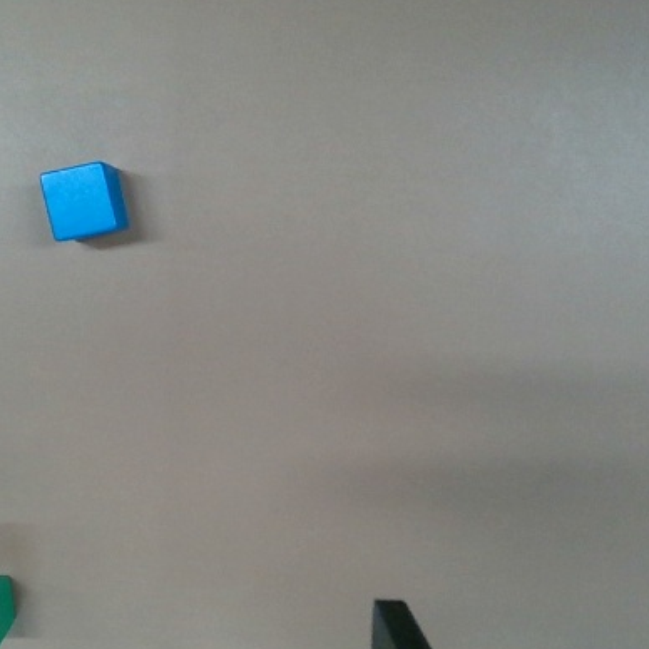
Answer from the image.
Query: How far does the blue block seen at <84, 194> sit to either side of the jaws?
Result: Maybe 93 mm to the left.
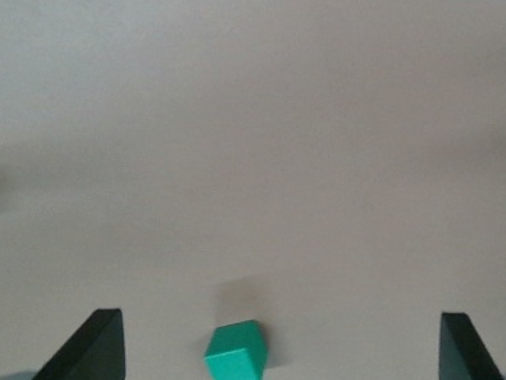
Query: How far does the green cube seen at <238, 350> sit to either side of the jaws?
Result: Maybe 74 mm to the left.
